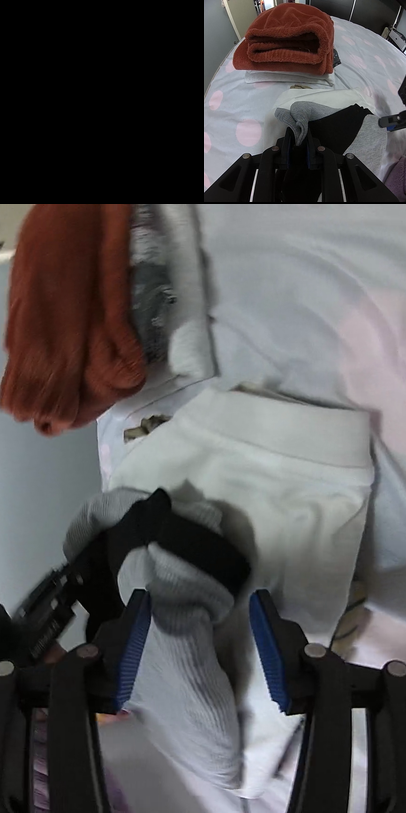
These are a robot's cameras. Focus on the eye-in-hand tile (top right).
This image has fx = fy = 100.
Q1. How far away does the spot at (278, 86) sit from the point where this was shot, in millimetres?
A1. Looks like 232 millimetres.

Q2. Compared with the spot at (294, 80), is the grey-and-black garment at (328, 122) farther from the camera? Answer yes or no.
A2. No.

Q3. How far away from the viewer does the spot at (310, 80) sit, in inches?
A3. Estimated at 9.3 inches.

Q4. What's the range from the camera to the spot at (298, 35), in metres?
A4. The spot at (298, 35) sits about 0.129 metres away.

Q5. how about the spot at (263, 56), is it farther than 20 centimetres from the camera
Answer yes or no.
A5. No.

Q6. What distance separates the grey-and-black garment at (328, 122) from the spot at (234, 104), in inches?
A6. It comes to 9.0 inches.

